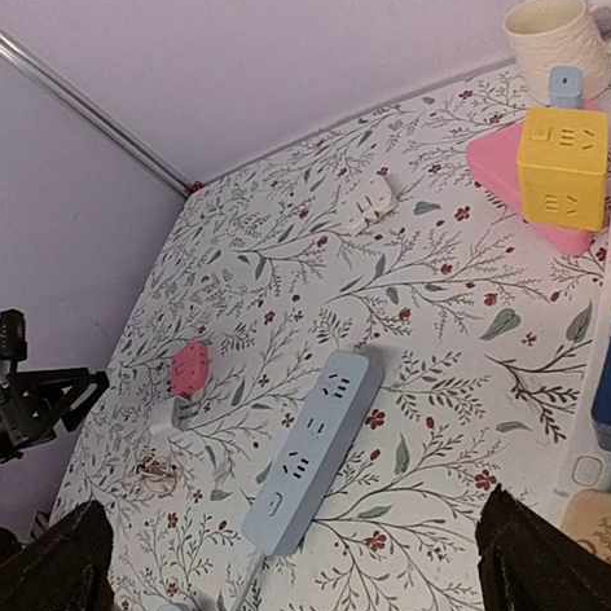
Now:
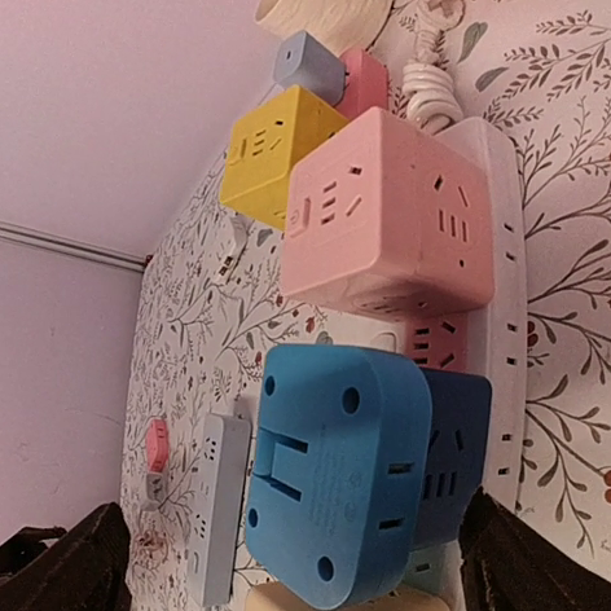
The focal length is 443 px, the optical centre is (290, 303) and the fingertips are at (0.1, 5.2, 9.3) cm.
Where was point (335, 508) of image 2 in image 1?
out of view
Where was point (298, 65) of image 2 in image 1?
[578, 93]
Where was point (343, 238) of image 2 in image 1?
out of view
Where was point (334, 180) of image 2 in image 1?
out of view
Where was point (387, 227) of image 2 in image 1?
out of view
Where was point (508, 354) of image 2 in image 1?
out of view
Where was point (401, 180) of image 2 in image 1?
out of view
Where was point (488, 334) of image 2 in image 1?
out of view
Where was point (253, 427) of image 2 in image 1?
[386, 376]
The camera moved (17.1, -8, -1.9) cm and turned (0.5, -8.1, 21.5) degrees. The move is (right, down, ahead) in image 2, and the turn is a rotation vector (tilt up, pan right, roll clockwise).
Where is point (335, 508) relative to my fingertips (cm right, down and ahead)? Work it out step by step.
Match in image 1: out of view, so can't triangulate
Depth ≈ 9.0 cm
Right of the camera ≈ 1.0 cm
Down from the camera ≈ 4.5 cm
Offset = (right, down, depth) - fingertips = (1.0, 4.5, 9.0) - (0.1, 5.2, 9.3) = (0.9, -0.7, -0.3) cm
Would closing now pinch that exact spot? yes
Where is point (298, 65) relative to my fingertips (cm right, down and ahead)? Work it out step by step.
Match in image 1: (578, 93)
Lens distortion: too large to triangulate
Depth ≈ 25.0 cm
Right of the camera ≈ 0.5 cm
Down from the camera ≈ -14.9 cm
Offset = (right, down, depth) - fingertips = (0.5, -14.9, 25.0) - (0.1, 5.2, 9.3) = (0.4, -20.1, 15.7) cm
Would closing now pinch that exact spot? no
